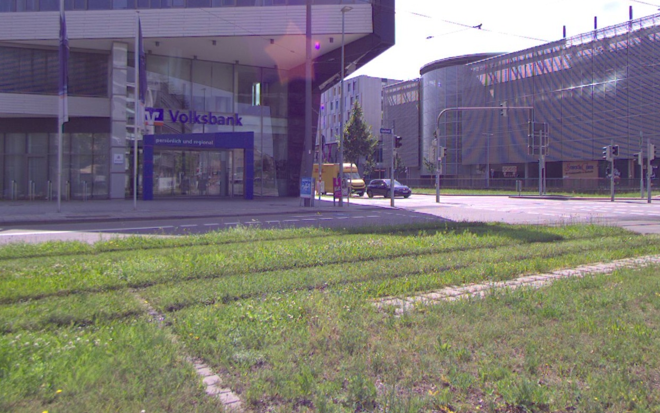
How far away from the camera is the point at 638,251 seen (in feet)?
31.3

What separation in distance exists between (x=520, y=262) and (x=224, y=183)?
31.3 meters

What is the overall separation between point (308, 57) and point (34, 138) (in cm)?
1861

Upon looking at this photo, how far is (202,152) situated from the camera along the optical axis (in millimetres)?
36578

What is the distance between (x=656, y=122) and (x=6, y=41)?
2943 inches

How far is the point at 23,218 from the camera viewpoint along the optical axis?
48.2 ft

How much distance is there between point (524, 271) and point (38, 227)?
39.3 ft

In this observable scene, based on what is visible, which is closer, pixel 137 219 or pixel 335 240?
pixel 335 240

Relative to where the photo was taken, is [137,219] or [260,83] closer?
[137,219]

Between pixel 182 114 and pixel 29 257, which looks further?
pixel 182 114

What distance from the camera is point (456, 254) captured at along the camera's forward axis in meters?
8.84

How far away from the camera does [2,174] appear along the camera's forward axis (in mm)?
30496

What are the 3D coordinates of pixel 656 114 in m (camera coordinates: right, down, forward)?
(44.23, -11.99, 70.11)

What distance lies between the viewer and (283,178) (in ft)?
115

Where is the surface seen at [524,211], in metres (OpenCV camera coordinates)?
(7.89, 0.15, 21.20)

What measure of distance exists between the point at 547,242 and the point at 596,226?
11.7ft

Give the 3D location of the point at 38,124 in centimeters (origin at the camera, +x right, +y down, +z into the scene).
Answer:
(-1692, -461, 2989)

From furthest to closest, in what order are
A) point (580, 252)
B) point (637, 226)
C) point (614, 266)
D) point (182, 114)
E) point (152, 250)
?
point (182, 114), point (637, 226), point (580, 252), point (152, 250), point (614, 266)

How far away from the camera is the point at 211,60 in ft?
107

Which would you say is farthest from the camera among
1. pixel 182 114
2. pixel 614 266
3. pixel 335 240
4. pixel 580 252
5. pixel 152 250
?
pixel 182 114

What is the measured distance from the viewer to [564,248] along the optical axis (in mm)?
9777

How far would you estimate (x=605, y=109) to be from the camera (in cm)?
7581

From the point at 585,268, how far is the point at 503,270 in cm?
129
